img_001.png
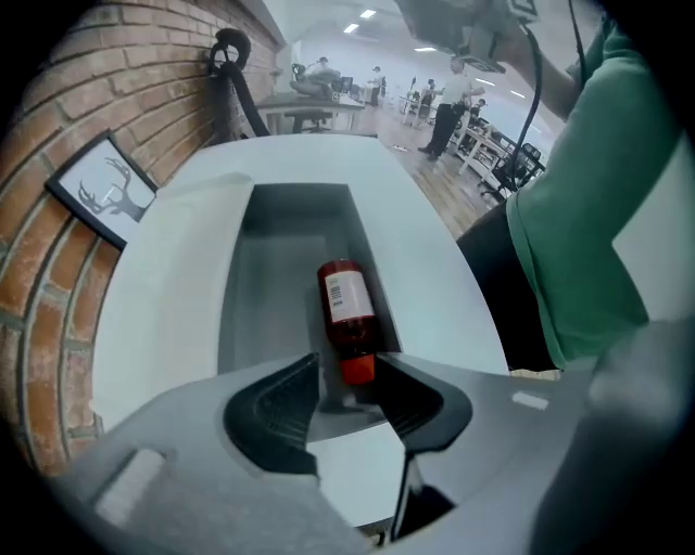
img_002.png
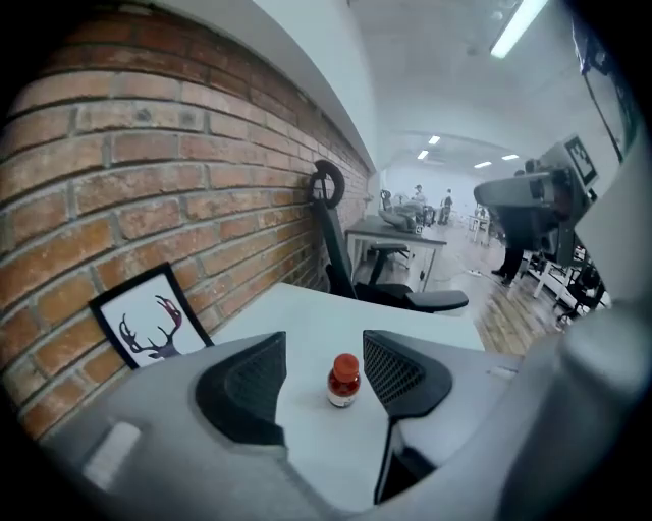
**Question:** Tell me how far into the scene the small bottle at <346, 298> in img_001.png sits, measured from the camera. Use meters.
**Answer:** Its depth is about 0.135 m.

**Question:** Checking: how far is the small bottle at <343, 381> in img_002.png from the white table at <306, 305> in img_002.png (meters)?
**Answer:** Roughly 0.266 m in a straight line.

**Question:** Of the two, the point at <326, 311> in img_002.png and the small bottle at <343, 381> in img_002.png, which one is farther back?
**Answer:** The point at <326, 311> in img_002.png, it's more distant.

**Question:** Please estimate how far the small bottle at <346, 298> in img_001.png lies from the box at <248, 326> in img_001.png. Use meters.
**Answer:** 0.103 m

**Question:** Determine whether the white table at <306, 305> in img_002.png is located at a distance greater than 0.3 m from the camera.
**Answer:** Yes.

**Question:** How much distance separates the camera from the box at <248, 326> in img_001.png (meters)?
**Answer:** It's roughly 0.144 m from the lens.

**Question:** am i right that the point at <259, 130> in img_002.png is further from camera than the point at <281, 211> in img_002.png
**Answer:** No.

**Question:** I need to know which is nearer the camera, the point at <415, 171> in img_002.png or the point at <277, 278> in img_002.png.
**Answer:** The point at <277, 278> in img_002.png, I think.

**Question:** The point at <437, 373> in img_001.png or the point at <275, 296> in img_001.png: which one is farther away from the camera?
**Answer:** That would be the point at <275, 296> in img_001.png.

